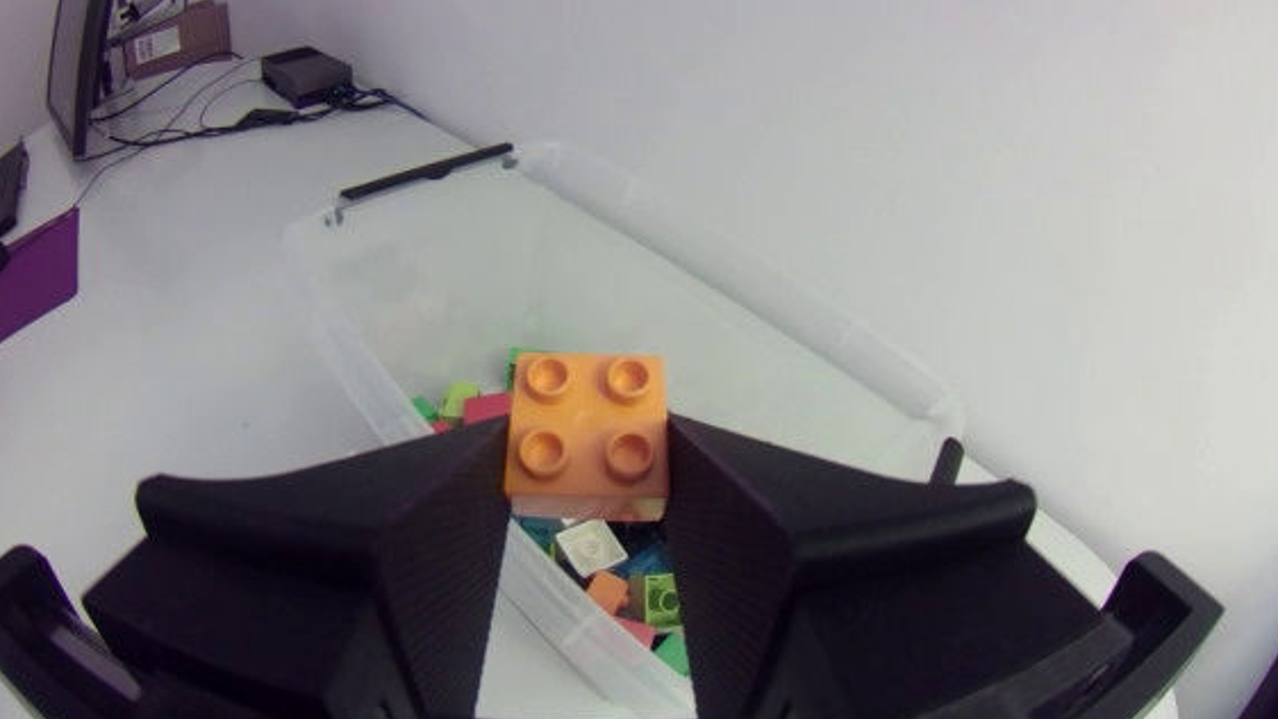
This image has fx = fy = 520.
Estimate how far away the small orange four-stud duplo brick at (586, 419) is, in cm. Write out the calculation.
True span ~ 3.3 cm
Edge pixels: (586, 353), (586, 519)
Span in pixels = 519 - 353 = 166 px
Depth = focal length * true span / span in pixels = 520 * 3.3 / 166 = 10.3 cm
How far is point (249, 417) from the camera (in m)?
0.31
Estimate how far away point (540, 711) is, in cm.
20.8
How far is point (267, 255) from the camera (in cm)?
45.3
